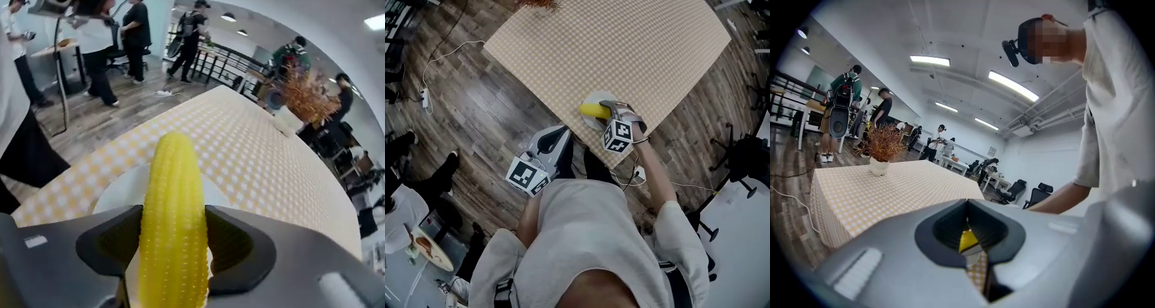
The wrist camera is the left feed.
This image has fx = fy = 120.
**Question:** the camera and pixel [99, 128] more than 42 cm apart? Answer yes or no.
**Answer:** Yes

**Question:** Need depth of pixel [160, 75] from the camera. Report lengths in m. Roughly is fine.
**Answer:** 2.19 m

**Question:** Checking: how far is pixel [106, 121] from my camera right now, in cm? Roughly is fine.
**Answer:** 112 cm

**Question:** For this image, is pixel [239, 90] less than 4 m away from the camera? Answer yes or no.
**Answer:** Yes

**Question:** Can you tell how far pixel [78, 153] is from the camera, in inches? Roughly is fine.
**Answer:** 33 in

